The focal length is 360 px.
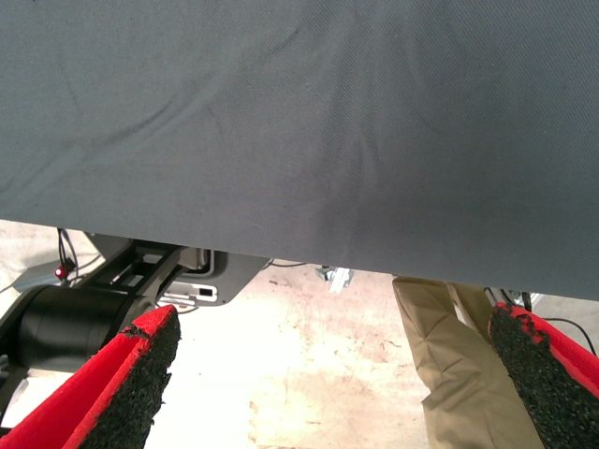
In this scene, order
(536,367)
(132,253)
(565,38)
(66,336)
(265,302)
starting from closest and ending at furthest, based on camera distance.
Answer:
(536,367), (565,38), (66,336), (132,253), (265,302)

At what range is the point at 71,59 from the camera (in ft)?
0.603

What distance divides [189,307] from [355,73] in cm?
109.5

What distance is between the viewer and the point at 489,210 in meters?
0.221

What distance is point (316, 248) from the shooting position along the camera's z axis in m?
0.244

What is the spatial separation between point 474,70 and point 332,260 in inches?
5.55

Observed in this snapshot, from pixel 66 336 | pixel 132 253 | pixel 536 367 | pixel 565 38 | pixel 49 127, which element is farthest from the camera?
pixel 132 253

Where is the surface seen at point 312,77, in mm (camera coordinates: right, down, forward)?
(4, -74, 185)

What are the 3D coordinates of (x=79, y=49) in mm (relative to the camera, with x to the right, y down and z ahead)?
(-115, -87, 181)

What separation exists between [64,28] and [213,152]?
92 mm

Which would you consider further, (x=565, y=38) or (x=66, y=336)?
(x=66, y=336)

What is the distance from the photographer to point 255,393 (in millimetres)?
1942

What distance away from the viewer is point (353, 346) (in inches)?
68.28

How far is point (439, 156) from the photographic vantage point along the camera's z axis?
20.5 cm

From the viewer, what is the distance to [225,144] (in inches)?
8.10

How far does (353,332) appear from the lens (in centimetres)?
168.5

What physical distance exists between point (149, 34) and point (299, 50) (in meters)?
0.075

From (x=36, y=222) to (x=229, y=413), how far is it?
2.143 meters

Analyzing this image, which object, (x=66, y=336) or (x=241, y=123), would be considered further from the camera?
(x=66, y=336)

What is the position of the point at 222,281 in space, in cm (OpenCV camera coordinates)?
(-24.0, 17.8, 104.1)

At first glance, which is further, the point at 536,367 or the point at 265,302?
the point at 265,302

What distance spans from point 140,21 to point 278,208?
0.400 ft

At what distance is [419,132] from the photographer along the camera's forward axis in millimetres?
198
